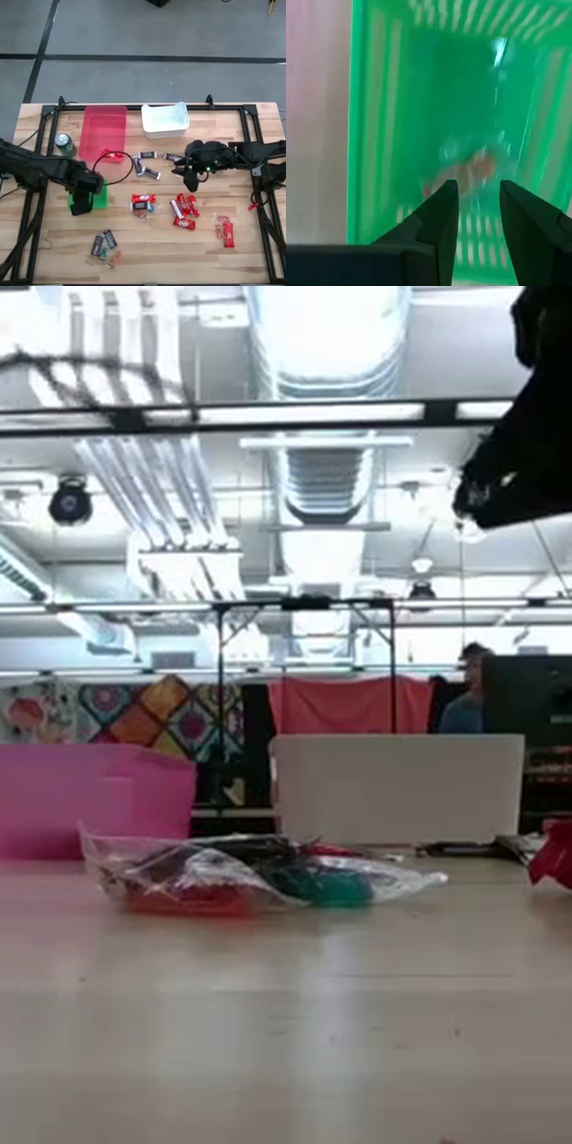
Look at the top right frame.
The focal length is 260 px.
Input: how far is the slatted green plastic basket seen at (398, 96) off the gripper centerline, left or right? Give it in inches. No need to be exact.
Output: 2 inches to the left.
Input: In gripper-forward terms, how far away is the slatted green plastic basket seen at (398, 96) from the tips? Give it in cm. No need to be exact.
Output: 7 centimeters.
